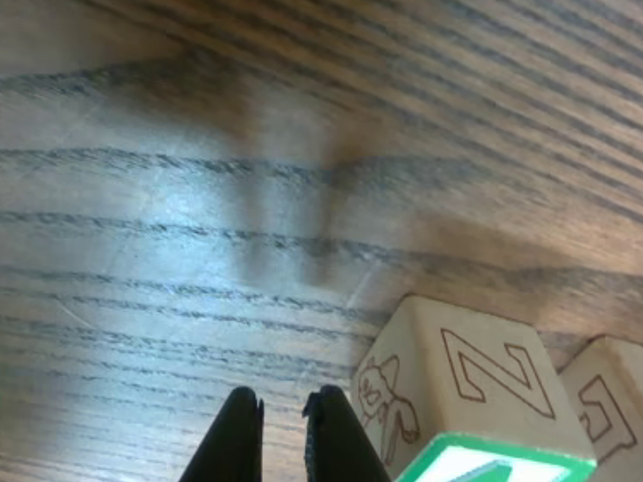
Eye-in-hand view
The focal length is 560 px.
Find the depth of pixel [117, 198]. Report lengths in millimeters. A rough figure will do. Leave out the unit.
94
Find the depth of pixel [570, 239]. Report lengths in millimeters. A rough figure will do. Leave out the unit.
105
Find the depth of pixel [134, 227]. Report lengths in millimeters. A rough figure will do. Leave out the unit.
98
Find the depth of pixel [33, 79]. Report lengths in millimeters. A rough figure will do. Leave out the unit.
80
